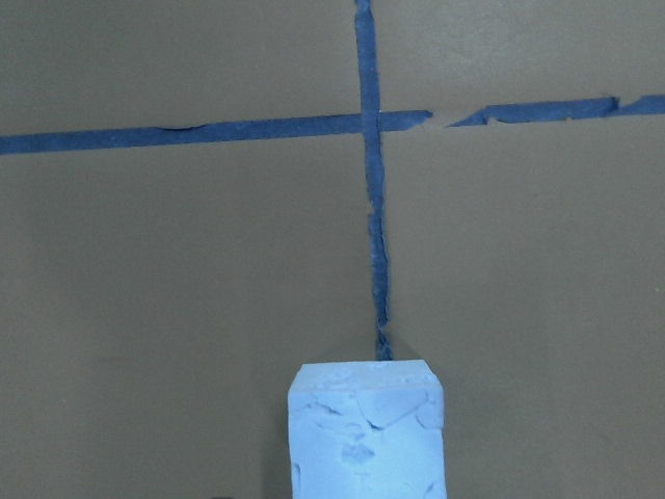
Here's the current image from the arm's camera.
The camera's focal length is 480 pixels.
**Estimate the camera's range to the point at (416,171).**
~0.255 meters.

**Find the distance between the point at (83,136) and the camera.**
~0.260 meters.

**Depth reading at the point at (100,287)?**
~0.258 meters.

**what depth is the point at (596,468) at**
~0.249 meters.

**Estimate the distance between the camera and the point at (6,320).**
~0.259 meters.

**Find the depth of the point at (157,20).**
~0.262 meters.

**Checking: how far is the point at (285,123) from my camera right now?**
~0.257 meters.

